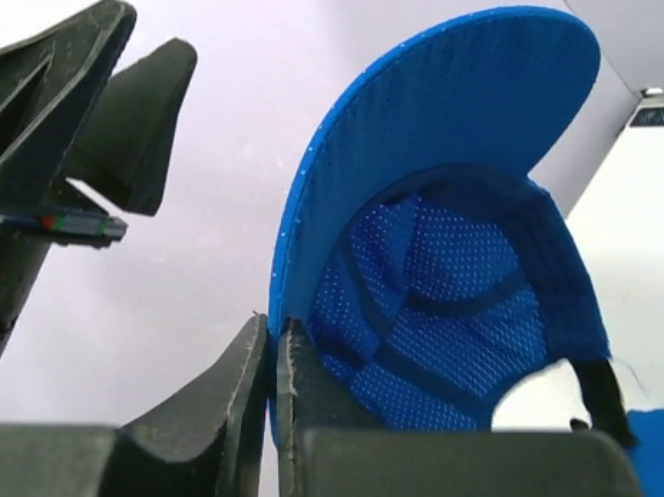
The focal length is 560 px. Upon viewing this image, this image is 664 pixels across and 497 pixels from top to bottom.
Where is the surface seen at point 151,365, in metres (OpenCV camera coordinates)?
(-0.212, 0.138, 0.641)

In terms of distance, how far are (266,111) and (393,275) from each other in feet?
1.495

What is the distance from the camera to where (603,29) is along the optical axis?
0.794m

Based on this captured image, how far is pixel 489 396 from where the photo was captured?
0.840 feet

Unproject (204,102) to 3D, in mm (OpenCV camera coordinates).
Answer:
(-140, -160, 613)

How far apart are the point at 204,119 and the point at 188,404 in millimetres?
568

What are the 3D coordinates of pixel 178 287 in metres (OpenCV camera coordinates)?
(-0.177, 0.045, 0.638)

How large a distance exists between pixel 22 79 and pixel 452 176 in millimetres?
170

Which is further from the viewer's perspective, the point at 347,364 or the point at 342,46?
the point at 342,46

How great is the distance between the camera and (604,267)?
717mm

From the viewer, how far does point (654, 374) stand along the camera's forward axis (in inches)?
23.35

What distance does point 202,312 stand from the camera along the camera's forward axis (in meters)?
0.656

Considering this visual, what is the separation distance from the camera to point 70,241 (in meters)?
0.233

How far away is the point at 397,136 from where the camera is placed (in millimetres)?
179

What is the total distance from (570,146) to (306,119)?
0.417 meters

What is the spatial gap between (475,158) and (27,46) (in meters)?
0.174

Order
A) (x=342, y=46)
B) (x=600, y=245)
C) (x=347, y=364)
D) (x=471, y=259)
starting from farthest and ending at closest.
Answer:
(x=600, y=245) → (x=342, y=46) → (x=471, y=259) → (x=347, y=364)

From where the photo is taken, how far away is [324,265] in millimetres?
198

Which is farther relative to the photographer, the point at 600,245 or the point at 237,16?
the point at 600,245

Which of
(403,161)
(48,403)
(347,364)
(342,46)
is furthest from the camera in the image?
(342,46)

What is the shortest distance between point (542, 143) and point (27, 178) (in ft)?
0.627

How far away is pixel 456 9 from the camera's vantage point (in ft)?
2.367
